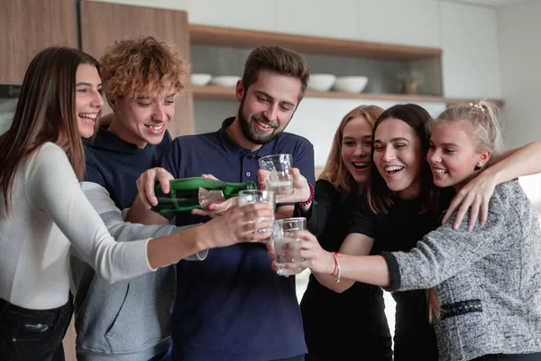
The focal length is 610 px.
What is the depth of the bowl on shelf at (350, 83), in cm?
438.3
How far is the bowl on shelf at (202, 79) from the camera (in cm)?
379.9
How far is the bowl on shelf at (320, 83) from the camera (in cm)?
427.0
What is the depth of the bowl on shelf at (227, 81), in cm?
387.8
